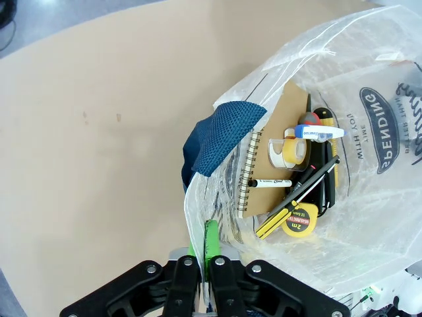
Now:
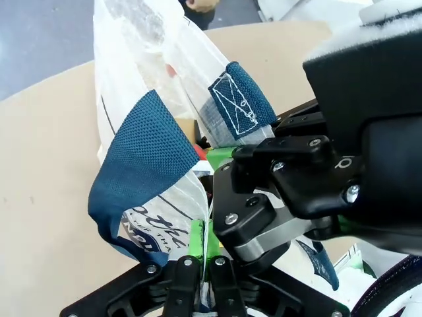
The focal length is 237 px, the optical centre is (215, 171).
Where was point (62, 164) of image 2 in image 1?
[159, 80]
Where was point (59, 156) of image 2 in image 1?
[156, 72]
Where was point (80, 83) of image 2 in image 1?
[188, 9]
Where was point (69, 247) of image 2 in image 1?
[148, 165]
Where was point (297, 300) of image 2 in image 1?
on the gripper
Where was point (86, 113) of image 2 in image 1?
[191, 37]
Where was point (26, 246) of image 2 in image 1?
[97, 158]
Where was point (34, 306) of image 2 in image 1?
[86, 226]
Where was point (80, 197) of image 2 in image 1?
[172, 116]
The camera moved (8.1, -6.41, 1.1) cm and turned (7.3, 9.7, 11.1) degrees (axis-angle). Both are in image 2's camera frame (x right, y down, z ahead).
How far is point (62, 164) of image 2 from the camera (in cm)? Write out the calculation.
Match in image 1: (159, 80)
Lens distortion: too large to triangulate
Depth by eye ≈ 34.4 cm
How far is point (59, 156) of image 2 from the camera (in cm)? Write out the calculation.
Match in image 1: (156, 72)
Lens distortion: too large to triangulate
Depth by eye ≈ 34.3 cm
